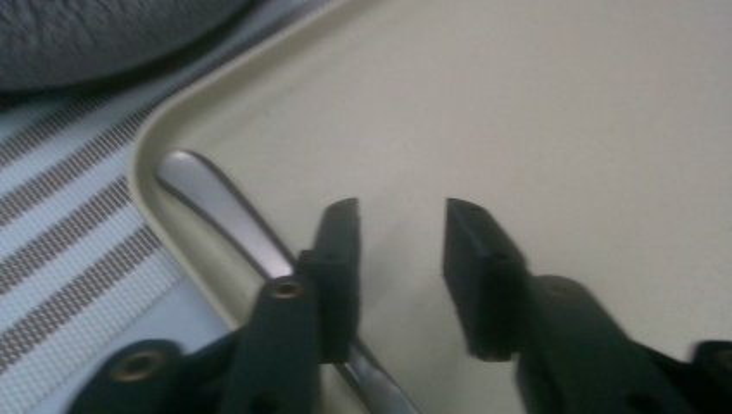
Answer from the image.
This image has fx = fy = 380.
What's the camera's distance to point (252, 81)? Report lengths in cm. A rough figure will do. Leave out the unit. Answer: 16
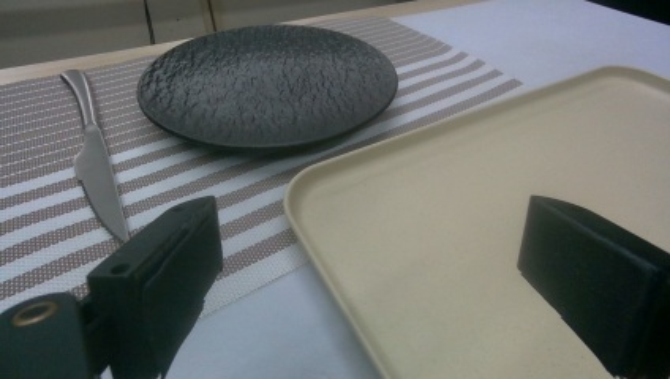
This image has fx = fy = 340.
What's the camera's distance to point (51, 18)? Report lengths in cm. A rough figure will do. Leave out the unit. Answer: 101
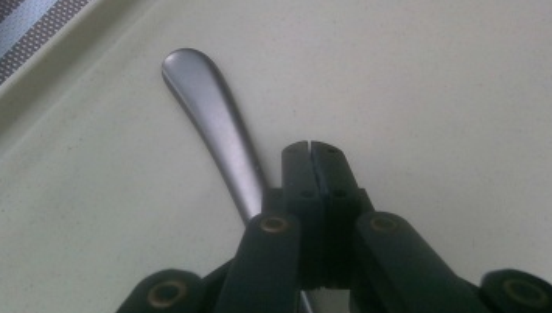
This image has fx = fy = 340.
What's the camera's distance to point (249, 228)? Report lengths in cm. A rough figure will do. Leave out the unit. Answer: 7
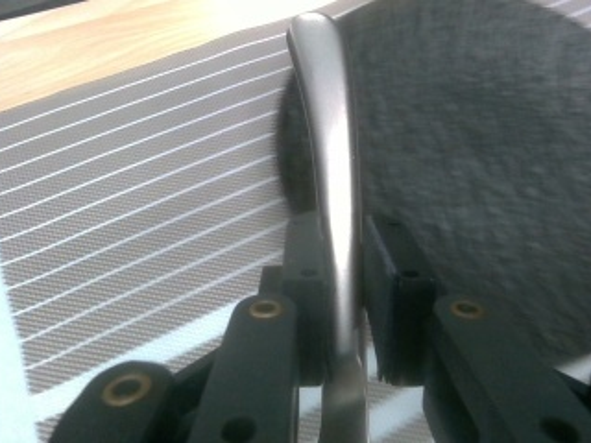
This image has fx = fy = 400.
What's the camera's distance to point (202, 290)? Report lengths in cm. A rough figure will do. Leave out the unit. Answer: 19
